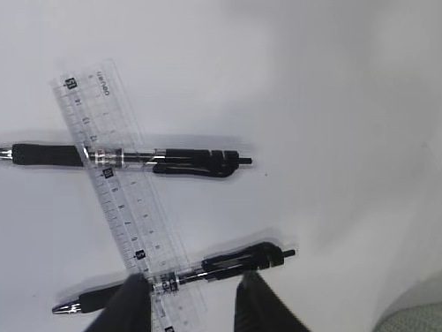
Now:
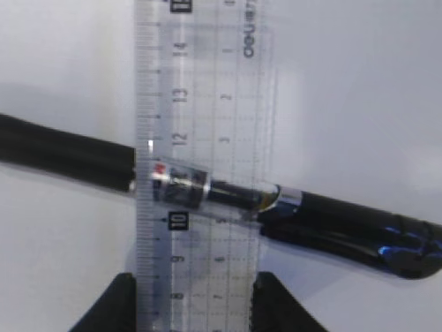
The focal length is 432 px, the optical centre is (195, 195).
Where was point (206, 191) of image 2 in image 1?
[122, 157]
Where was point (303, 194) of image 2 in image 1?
[166, 150]
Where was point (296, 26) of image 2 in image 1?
[144, 78]
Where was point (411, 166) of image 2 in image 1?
[212, 128]
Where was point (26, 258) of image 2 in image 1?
[46, 209]
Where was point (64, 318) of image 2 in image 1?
[70, 235]
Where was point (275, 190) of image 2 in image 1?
[154, 151]
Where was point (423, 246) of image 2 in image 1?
[223, 161]
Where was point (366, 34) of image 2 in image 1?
[175, 76]
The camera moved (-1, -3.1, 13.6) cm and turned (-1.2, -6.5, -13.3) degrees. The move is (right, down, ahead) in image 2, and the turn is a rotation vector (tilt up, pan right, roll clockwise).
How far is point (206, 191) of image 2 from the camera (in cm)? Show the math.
In image 1: (122, 157)
Lens distortion: small
With the camera's turn undone = (122, 157) rotated by (1.2, 6.5, 13.3) degrees = (183, 138)
Disparity in y = 138 − 191 = -53 px
Pixels from centre = 138 − 195 = -57 px
Depth = (focal length × move down − pixels from centre × move ahead) / disparity = (432 × (-3.1) − (-57) × 13.6) / (-53) = (-1339.2 − (-775.2)) / (-53) = -564 / (-53) = 10.6 cm
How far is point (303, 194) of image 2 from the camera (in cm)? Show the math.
In image 1: (166, 150)
Lens distortion: small
With the camera's turn undone = (166, 150) rotated by (1.2, 6.5, 13.3) degrees = (227, 141)
Disparity in x = 227 − 303 = -76 px
Pixels from centre = 227 − 195 = 32 px
Depth = (focal length × move right − pixels from centre × move ahead) / disparity = (432 × (-1) − 32 × 13.6) / (-76) = (-432 − 435.2) / (-76) = -867.2 / (-76) = 11.4 cm
